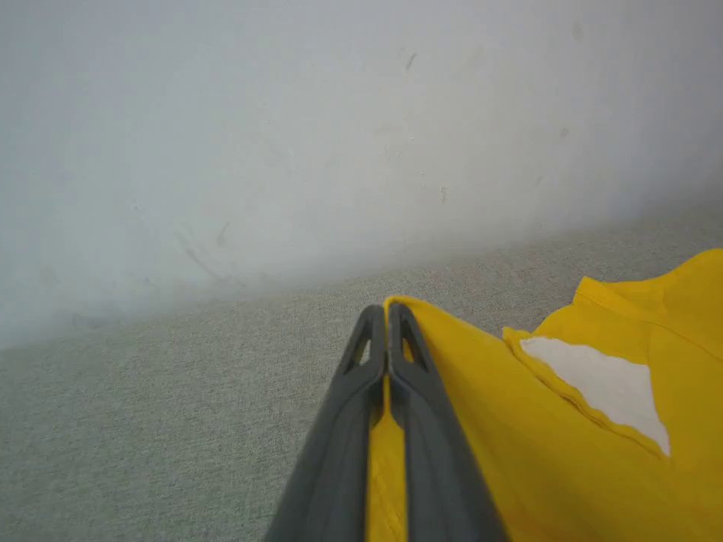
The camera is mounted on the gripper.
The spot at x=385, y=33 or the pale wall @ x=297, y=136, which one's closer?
spot at x=385, y=33
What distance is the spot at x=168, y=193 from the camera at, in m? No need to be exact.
0.36
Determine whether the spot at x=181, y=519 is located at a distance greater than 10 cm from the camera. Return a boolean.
true
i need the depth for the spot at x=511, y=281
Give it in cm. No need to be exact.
27
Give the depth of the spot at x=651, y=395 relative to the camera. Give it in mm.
166
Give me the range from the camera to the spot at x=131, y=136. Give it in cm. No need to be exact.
33
